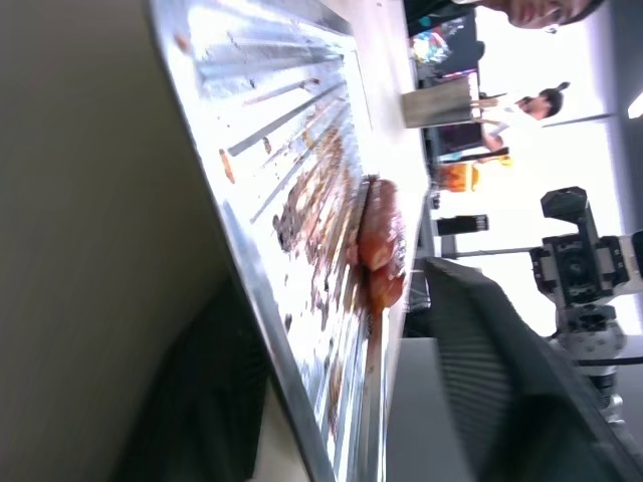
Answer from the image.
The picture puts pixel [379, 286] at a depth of 7 inches.
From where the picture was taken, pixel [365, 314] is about 7 inches away.
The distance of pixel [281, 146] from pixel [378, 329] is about 4 inches.
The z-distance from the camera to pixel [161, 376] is 3 inches.
